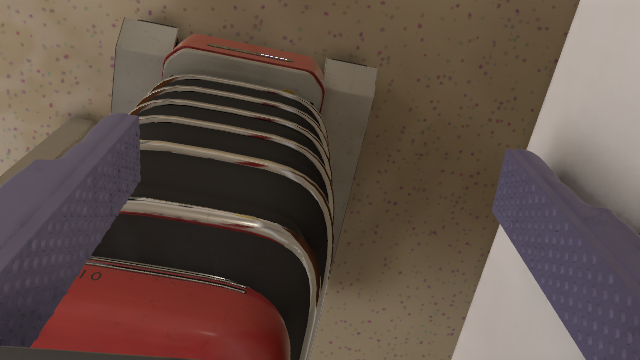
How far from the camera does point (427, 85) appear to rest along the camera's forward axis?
1335 millimetres

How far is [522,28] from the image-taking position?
129.1 cm

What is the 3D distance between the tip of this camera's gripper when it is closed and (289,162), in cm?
63.1

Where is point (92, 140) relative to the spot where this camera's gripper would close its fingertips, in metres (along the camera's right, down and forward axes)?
(-0.066, -0.006, -0.035)

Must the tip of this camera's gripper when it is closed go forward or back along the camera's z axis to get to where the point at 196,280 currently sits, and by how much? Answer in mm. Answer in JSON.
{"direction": "forward", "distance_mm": 435}

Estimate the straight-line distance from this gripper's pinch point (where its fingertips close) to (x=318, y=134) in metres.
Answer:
0.81

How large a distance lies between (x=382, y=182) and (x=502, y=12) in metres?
0.46

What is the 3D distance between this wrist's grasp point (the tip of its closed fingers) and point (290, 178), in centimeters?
57.3

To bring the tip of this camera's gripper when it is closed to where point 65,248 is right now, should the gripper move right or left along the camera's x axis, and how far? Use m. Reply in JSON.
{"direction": "left", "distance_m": 0.061}

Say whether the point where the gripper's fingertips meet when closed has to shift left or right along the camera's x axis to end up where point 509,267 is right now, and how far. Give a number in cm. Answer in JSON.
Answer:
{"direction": "right", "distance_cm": 7.1}

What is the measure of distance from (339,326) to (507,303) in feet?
4.59

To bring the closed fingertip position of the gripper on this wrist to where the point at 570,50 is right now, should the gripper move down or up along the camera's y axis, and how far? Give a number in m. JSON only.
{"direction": "up", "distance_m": 0.040}

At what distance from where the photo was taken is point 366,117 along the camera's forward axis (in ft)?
3.94

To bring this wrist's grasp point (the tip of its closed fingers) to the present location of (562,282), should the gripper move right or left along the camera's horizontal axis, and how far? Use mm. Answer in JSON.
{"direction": "right", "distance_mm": 62}

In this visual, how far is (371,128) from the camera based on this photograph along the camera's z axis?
137.2 cm

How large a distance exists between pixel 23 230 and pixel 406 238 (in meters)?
1.39

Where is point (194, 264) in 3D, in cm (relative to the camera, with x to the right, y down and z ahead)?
(-14.8, 9.9, 71.1)

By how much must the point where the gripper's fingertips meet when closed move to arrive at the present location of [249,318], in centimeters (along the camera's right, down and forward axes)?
(-7.2, 14.6, 40.5)

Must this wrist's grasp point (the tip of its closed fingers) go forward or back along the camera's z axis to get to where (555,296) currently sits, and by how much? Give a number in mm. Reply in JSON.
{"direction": "back", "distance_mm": 48}

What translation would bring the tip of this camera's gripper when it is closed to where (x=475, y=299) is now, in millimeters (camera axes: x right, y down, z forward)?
(65, 56, 49)
